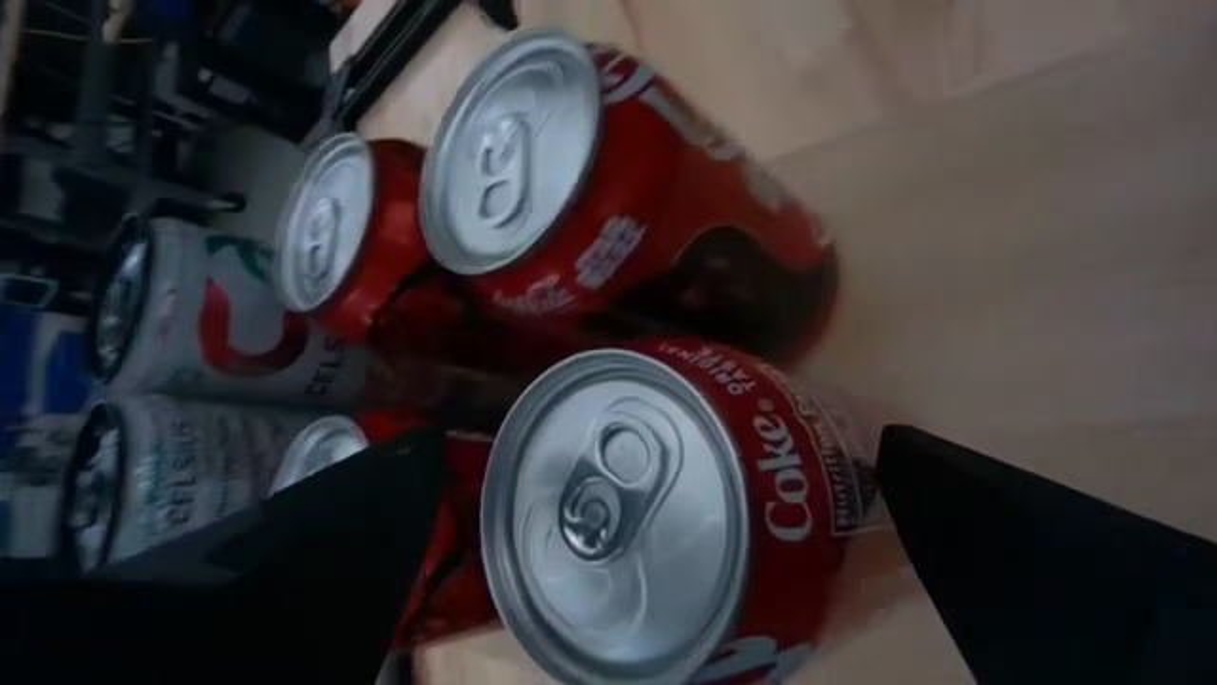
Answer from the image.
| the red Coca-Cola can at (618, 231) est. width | 5 centimeters. |
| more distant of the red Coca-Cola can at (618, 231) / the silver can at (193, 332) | The silver can. |
